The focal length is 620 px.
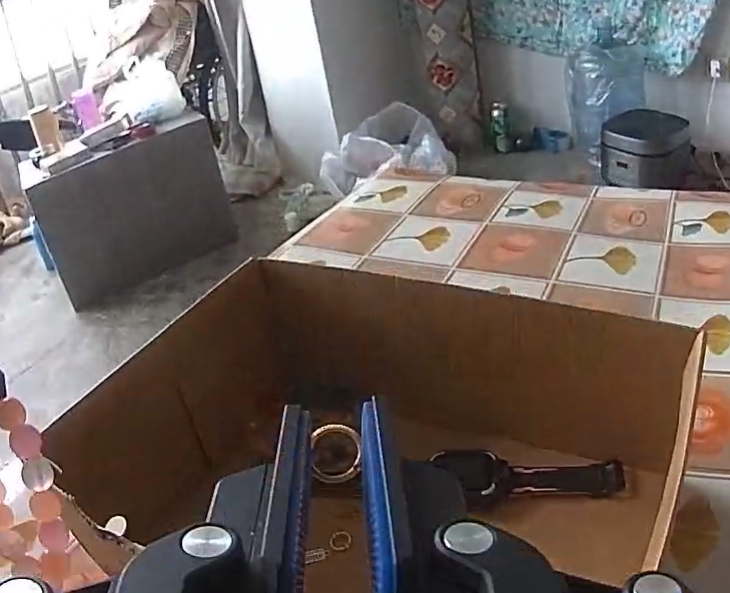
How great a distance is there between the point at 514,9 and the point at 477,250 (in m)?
1.679

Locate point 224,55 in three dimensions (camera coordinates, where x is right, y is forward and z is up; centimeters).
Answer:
(-47.5, 196.3, 82.5)

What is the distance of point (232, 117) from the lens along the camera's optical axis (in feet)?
6.767

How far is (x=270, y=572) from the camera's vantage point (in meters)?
0.076

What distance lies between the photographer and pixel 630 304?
1.609 ft

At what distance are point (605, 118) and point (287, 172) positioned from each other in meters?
1.092

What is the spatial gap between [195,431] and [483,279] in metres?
0.298

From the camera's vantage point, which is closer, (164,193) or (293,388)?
(293,388)

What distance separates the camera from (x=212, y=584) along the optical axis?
0.073 metres

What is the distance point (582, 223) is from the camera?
626mm

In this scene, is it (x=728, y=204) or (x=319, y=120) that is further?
(x=319, y=120)

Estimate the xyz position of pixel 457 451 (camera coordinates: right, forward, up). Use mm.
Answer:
(57, 371, -96)

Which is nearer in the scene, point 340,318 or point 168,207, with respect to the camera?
point 340,318

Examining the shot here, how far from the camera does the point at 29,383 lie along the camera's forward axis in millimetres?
1363

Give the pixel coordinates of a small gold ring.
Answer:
(335, 451)

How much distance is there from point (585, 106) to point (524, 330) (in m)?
1.715

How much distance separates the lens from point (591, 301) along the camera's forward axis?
50.7 cm

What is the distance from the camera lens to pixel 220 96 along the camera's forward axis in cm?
209.1

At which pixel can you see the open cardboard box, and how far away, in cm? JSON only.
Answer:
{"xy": [469, 334], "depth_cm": 36.6}
